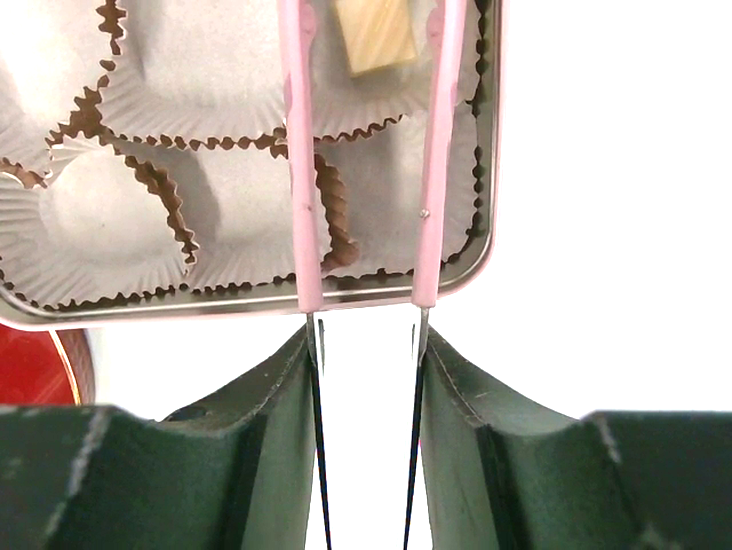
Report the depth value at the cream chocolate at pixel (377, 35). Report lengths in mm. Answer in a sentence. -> It's 147 mm away.
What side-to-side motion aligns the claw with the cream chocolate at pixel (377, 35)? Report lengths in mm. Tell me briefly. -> From here, 3 mm right.
